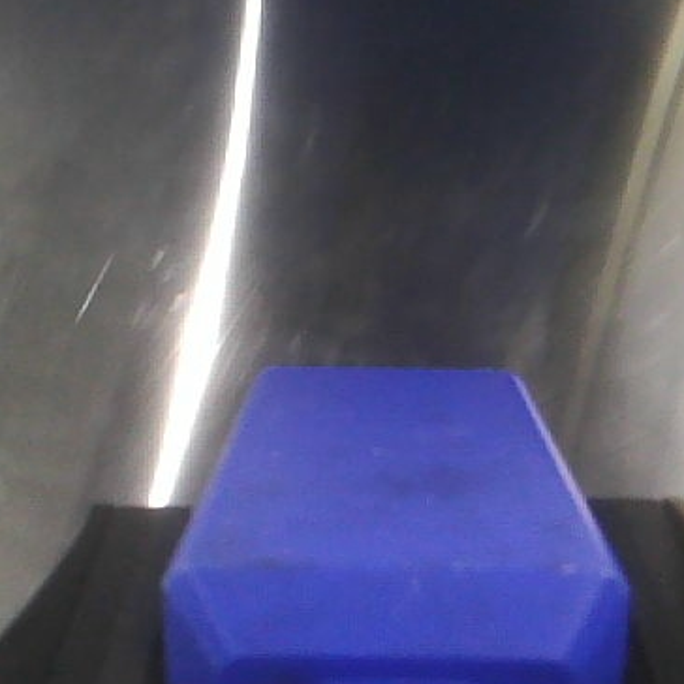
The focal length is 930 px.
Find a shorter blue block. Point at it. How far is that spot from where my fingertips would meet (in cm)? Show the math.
Where the fingertips would meet: at (389, 544), depth: about 12.0 cm
Shorter blue block: at (395, 589), depth: about 7.7 cm
Ahead = object depth - fingertip depth = 7.7 - 12.0 = -4.3 cm
Right of the fingertips: about 0.0 cm
Down from the fingertips: about -0.7 cm
Straight-line distance = sqrt(ahead^2 + right^2 + down^2) = sqrt((-4.3)^2 + 0.0^2 + (-0.7)^2) = 4.4 cm
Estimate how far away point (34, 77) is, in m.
0.309
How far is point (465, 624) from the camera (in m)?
0.075
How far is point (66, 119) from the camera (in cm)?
30.5
